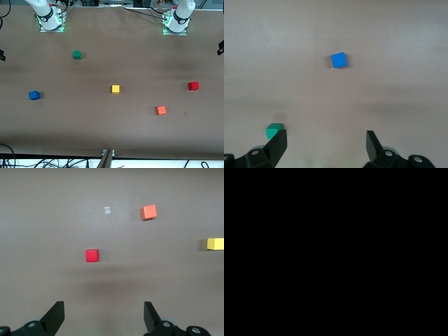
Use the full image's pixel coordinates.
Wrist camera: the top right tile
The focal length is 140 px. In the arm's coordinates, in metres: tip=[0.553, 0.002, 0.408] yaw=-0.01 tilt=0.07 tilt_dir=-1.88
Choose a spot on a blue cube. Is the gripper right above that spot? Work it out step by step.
Blue cube: pixel (338, 60)
Where the gripper would land: (335, 80)
Error right in the picture ≈ 0.015 m
Error up in the picture ≈ 0.084 m
Picture right, in the arm's axes = (cos(yaw), sin(yaw)) = (cos(-0.01), sin(-0.01)) = (1.000, -0.010)
Picture up, in the arm's axes = (-sin(yaw), cos(yaw)) = (0.010, 1.000)
Move = error right × picture right + error up × picture up = 0.015 × (1.000, -0.010) + 0.084 × (0.010, 1.000) = (0.016, 0.084) m
Goal = tip + move = (0.553, 0.002) + (0.016, 0.084) = (0.569, 0.086) m
Distance to move = √(0.016² + 0.084²) = 0.086 m
Lined up (within 0.02 m)? 0.086 ≥ 0.02, so no
